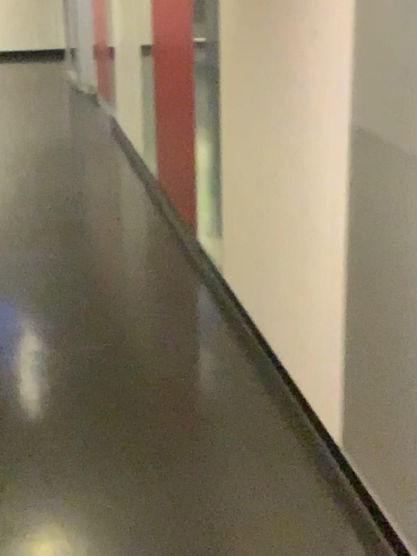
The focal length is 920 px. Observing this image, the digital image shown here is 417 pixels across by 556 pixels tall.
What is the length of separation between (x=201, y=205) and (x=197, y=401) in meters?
1.27

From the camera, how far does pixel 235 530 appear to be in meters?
2.10

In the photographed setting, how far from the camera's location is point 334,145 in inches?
82.7

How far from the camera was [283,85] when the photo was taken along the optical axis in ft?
8.01

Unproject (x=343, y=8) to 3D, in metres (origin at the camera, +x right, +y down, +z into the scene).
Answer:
(0.29, -0.58, 1.94)

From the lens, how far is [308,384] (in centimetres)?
243

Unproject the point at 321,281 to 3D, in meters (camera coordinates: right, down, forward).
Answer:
(0.28, 0.01, 2.28)

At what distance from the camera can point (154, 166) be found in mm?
4503

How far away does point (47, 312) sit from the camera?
3310mm

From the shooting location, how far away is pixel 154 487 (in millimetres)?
2252

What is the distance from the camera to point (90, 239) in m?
4.12

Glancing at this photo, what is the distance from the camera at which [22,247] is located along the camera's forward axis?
402 centimetres

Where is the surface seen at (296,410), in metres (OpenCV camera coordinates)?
(0.24, 0.37, 2.59)
